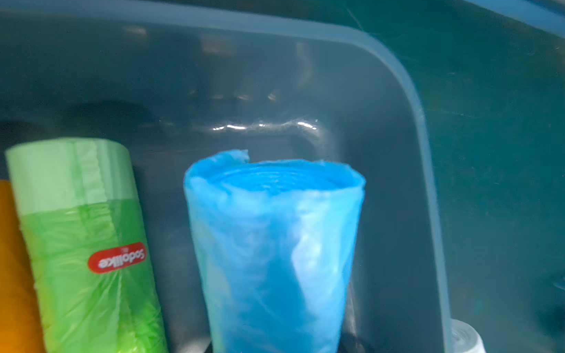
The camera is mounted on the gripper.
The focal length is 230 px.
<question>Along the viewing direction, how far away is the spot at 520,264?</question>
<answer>0.289 m.</answer>
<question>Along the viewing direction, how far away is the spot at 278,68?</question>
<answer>0.123 m.</answer>
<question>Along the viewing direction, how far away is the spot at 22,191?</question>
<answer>0.085 m.</answer>
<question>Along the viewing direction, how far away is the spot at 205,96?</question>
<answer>0.132 m.</answer>
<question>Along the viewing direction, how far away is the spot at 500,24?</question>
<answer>0.299 m.</answer>
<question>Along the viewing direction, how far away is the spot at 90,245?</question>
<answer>0.091 m.</answer>
